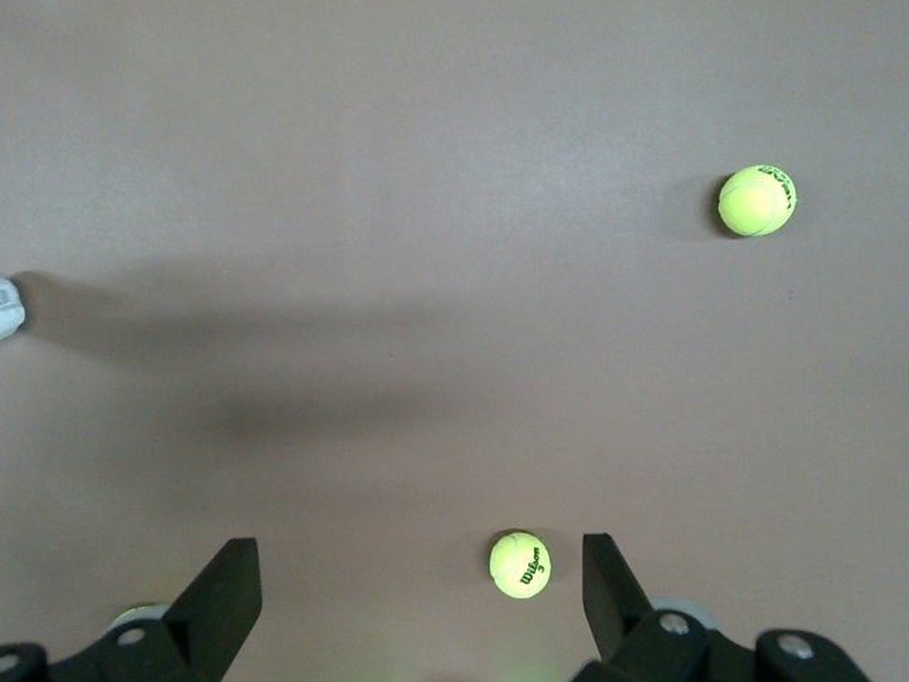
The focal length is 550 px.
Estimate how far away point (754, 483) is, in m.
0.627
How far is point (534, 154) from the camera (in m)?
0.561
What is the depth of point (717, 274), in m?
0.581
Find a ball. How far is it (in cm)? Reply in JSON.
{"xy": [759, 198], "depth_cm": 50.8}
